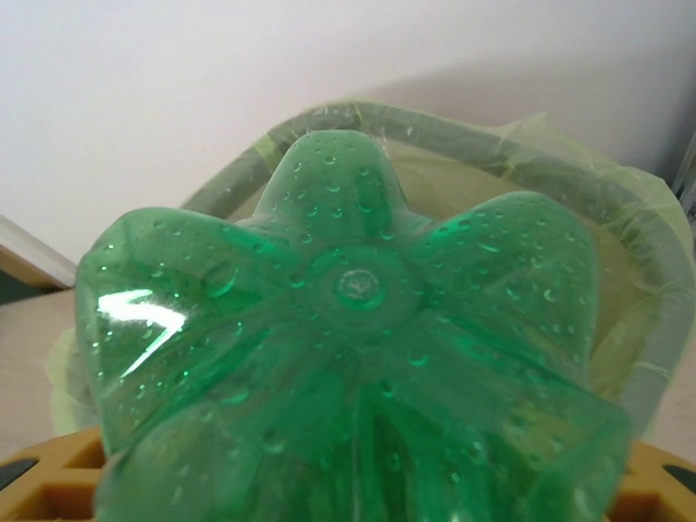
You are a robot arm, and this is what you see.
Question: Which one is more distant from the lens: pixel [583, 138] or pixel [161, 344]?
Answer: pixel [583, 138]

Question: Which one is more distant from the lens: pixel [42, 148] or pixel [124, 355]?
Answer: pixel [42, 148]

Question: Which one is more distant from the lens: pixel [121, 46] or pixel [635, 112]?
Answer: pixel [635, 112]

